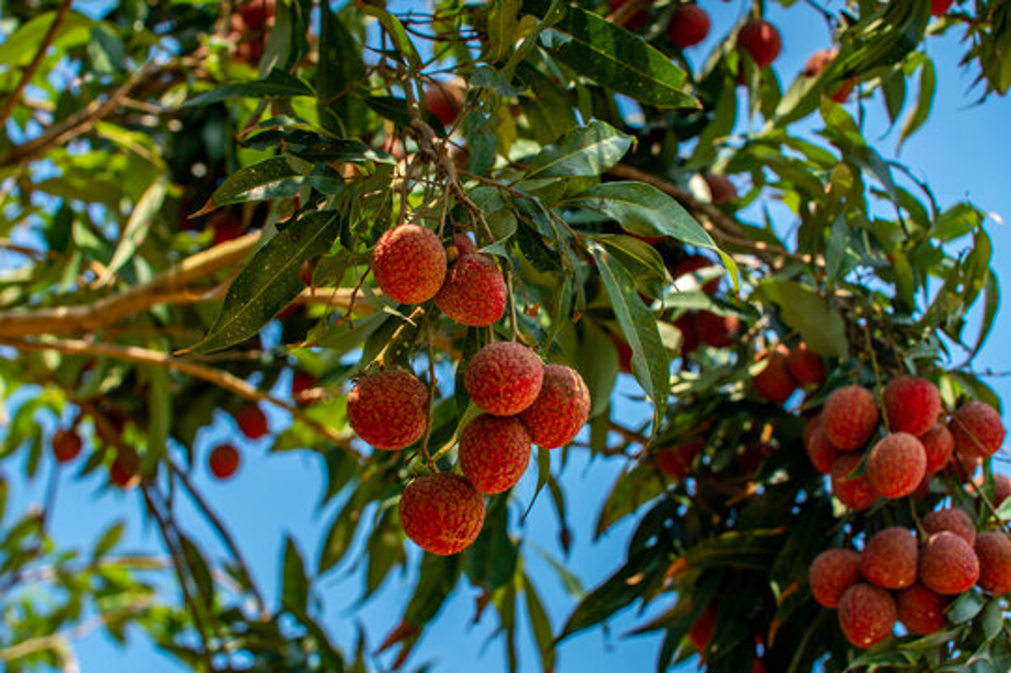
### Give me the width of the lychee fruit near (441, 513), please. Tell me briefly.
My estimate is 3.2 cm.

